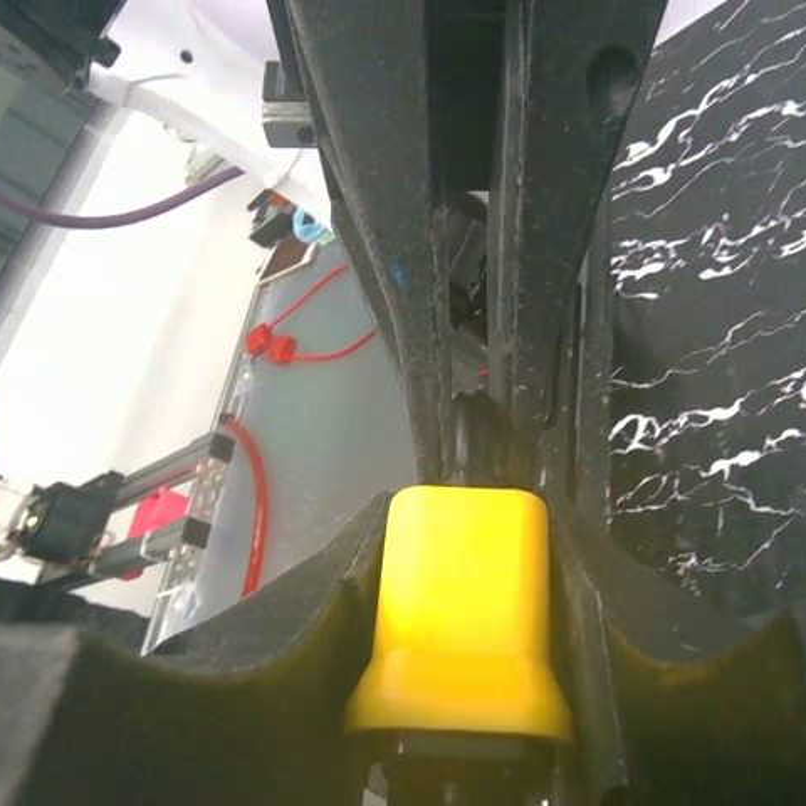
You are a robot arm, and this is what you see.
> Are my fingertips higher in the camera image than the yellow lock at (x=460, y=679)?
yes
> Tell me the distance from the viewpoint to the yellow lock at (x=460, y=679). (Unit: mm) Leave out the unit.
89
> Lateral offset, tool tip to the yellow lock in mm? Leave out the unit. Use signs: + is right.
5
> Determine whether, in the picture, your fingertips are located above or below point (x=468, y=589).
above
